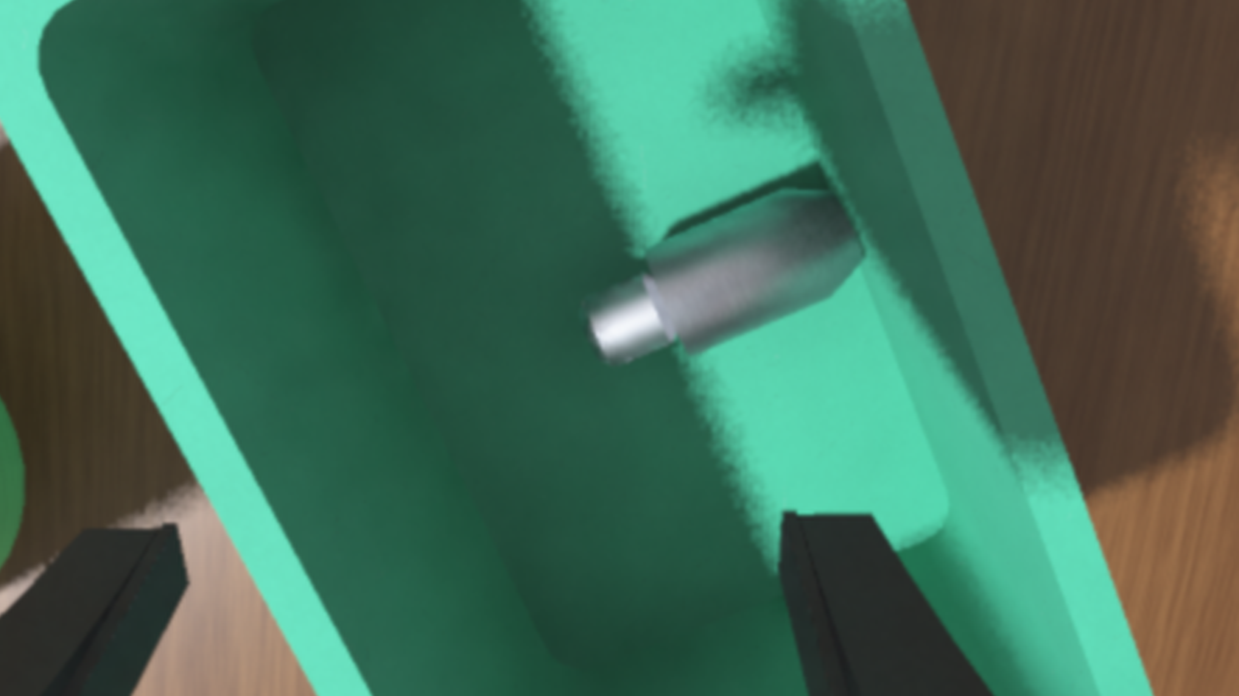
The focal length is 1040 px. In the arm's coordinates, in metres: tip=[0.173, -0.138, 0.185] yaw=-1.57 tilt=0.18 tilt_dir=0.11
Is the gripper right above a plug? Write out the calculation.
Plug: at (725, 278)
Spot straight below the gripper: (549, 276)
Offset right in the picture ≈ 0.028 m
Offset up in the picture ≈ 0.004 m
Picture right, in the arm's axes = (cos(yaw), sin(yaw)) = (cos(-1.57), sin(-1.57)) = (0.001, -1.000)
Picture up, in the arm's axes = (-sin(yaw), cos(yaw)) = (1.000, 0.001)
Move = offset right * picture right + offset up * picture up = 0.028 * (0.001, -1.000) + 0.004 * (1.000, 0.001) = (0.004, -0.028) m
Target = tip + move = (0.173, -0.138) + (0.004, -0.028) = (0.177, -0.166) m
Length of the move = sqrt(0.004^2 + (-0.028)^2) = 0.028 m
Lined up (within 0.02 m)? 0.028 >= 0.02, so no
